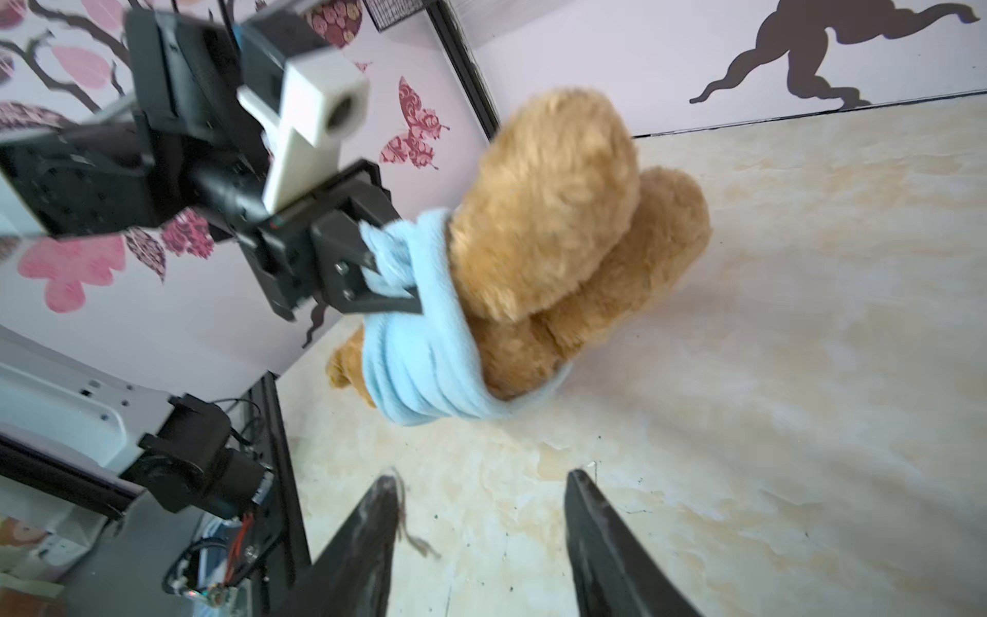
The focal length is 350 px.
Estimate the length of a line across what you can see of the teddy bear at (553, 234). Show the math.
Actual size ≈ 10.5 cm
Endpoints: (488, 148), (619, 322)
Size in pixels = sqrt((619 - 488)^2 + (322 - 148)^2) = 218 px
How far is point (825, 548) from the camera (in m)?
0.183
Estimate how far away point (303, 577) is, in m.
0.063
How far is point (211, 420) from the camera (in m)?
0.395
